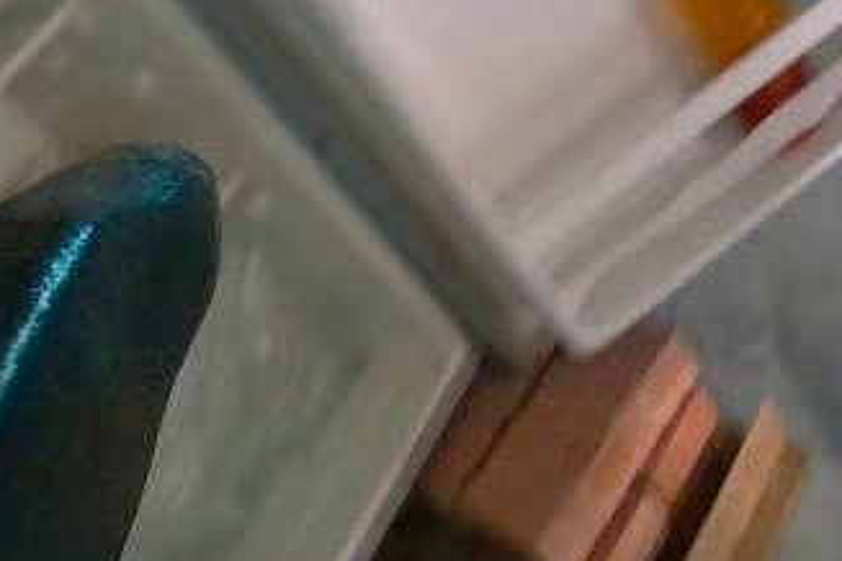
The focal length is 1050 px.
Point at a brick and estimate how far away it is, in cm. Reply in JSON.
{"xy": [570, 454], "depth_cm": 77.3}
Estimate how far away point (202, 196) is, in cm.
9.8
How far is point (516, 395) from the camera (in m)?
0.821
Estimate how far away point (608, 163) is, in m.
0.695
